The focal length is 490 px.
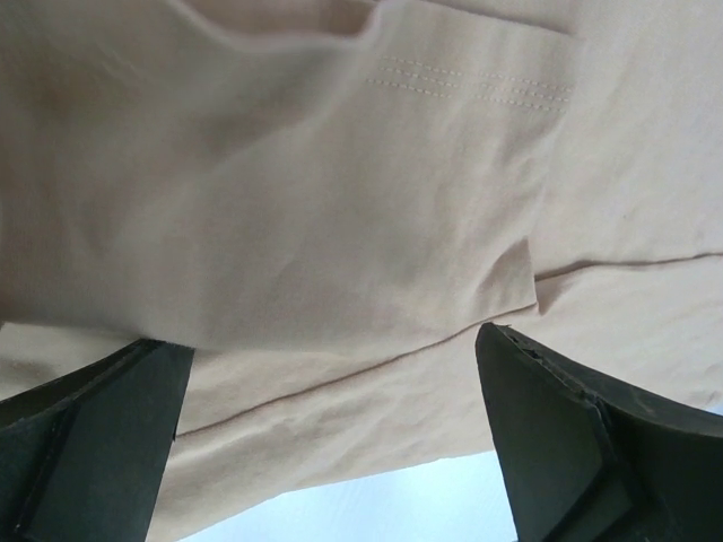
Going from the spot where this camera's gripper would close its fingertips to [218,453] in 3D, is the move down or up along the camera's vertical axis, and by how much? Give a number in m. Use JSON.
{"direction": "down", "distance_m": 0.049}

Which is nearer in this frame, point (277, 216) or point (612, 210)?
point (277, 216)

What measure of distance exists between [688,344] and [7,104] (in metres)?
0.336

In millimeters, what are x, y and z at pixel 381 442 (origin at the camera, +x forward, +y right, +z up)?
(215, 9, -75)

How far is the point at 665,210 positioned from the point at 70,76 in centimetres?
23.0

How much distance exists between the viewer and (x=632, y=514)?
7.3 cm

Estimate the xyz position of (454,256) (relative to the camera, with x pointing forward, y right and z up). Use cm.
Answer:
(17.2, 3.2, 0.5)

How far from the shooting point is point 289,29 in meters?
0.116

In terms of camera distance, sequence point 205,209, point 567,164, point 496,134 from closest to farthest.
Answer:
point 205,209 < point 496,134 < point 567,164

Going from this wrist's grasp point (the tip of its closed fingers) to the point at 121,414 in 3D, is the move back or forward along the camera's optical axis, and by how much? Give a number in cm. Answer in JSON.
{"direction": "back", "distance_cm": 5.0}

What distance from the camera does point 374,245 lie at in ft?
0.511

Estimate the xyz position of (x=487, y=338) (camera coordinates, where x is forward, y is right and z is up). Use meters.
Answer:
(0.139, 0.036, -0.019)

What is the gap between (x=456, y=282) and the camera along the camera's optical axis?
7.01 inches

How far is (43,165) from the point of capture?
0.363 feet

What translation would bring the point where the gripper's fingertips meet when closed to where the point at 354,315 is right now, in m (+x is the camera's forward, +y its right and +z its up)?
(0.012, 0.005, 0.004)

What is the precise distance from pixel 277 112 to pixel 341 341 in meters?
0.078

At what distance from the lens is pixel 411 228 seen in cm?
15.8

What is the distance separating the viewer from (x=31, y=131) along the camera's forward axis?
0.349ft

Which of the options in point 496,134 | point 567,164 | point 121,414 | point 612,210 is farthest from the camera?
point 612,210

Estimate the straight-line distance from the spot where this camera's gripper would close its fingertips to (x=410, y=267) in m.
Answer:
0.035

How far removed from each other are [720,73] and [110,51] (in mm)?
212

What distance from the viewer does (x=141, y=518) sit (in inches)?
4.29

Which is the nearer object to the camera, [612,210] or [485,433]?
[612,210]

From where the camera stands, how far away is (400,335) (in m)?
0.176

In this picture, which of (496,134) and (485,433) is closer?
(496,134)

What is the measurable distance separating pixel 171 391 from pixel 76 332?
3.2 cm

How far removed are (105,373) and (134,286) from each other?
1.51 inches
